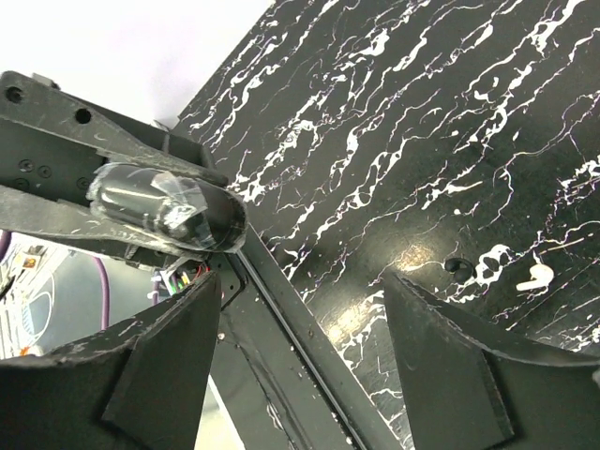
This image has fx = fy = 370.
Question: How far are the tips of the gripper jaws from the white earbud, in cm? Tell me briefly.
Answer: From the end effector fingertips to the white earbud it is 28.2 cm.

